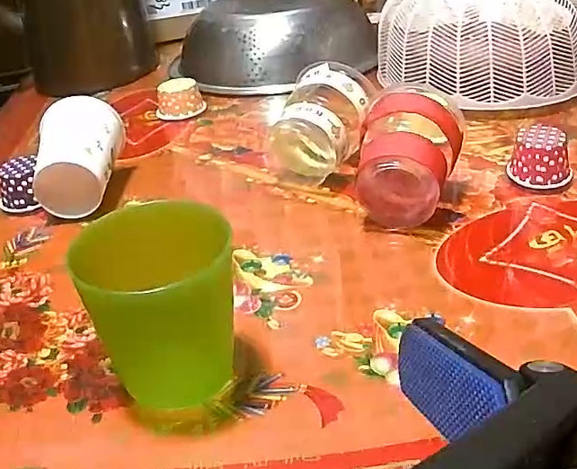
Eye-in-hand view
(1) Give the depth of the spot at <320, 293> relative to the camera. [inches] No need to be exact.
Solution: About 15 in.
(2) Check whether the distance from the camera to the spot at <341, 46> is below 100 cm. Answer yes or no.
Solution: Yes.
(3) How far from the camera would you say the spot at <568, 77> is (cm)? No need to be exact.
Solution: About 56 cm.
